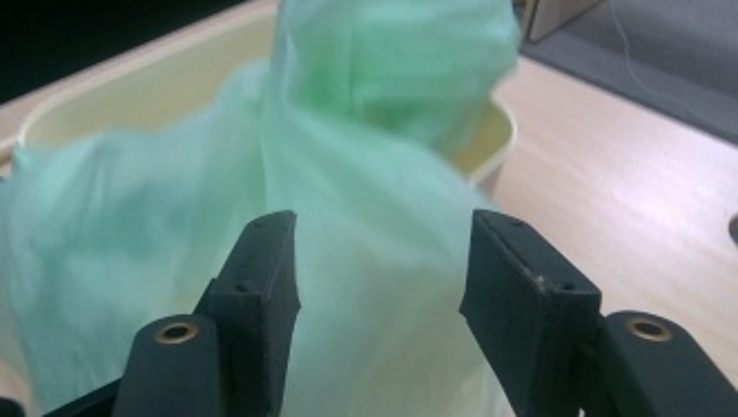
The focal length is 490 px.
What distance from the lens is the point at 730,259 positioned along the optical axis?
32.6 cm

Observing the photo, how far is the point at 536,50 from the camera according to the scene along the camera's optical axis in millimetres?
1717

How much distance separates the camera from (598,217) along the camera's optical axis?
0.350m

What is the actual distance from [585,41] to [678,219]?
162.7cm

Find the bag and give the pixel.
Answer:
(369, 90)

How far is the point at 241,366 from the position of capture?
0.232 feet

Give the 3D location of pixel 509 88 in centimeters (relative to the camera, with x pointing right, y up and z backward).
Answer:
(12.8, 11.1, -45.6)

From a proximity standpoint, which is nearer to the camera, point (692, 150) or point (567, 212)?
point (567, 212)

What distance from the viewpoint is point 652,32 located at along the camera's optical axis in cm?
179.4

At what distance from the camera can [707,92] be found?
5.106 feet

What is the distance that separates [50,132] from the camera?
204 mm

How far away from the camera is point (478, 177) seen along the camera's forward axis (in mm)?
172

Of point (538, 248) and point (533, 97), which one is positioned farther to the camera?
point (533, 97)

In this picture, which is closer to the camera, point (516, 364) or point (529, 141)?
point (516, 364)

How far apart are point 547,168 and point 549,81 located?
123 mm

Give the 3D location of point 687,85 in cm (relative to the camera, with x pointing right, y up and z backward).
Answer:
(99.7, 38.5, -158.0)

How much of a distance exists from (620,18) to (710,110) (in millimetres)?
560
